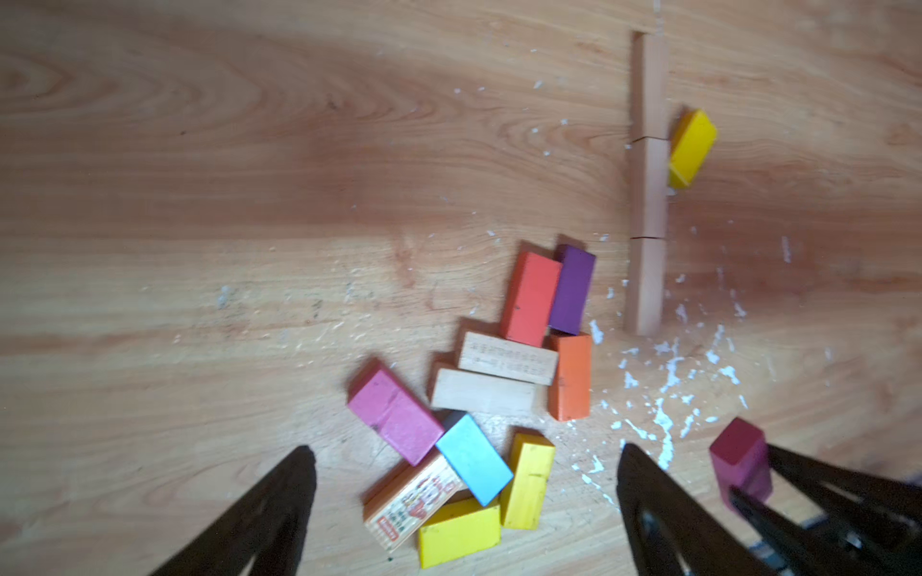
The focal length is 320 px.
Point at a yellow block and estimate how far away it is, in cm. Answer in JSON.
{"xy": [692, 148], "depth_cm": 27.8}
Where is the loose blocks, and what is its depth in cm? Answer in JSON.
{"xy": [483, 393], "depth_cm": 22.5}
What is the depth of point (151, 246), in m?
0.174
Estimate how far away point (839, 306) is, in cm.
38.2
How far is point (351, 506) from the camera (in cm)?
21.4
